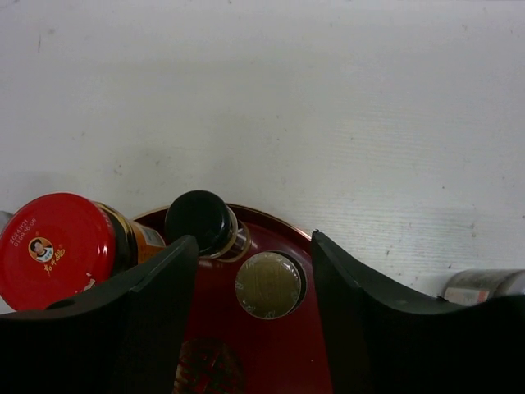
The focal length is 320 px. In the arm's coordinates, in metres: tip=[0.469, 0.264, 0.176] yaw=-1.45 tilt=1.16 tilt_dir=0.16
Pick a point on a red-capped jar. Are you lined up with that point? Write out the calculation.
Red-capped jar: at (66, 242)
Where the gripper would land, going straight down: (276, 267)
Offset right in the picture: about -0.099 m
Offset up in the picture: about 0.003 m
Picture right, in the arm's axes = (cos(yaw), sin(yaw)) = (cos(-1.45), sin(-1.45)) = (0.121, -0.993)
Picture up, in the arm's axes = (-sin(yaw), cos(yaw)) = (0.993, 0.121)
Move = offset right * picture right + offset up * picture up = -0.099 * (0.121, -0.993) + 0.003 * (0.993, 0.121) = (-0.009, 0.099) m
Target = tip + move = (0.469, 0.264) + (-0.009, 0.099) = (0.460, 0.363) m
Length of the move = sqrt((-0.009)^2 + 0.099^2) = 0.099 m
Lined up (within 0.02 m)? 0.099 >= 0.02, so no
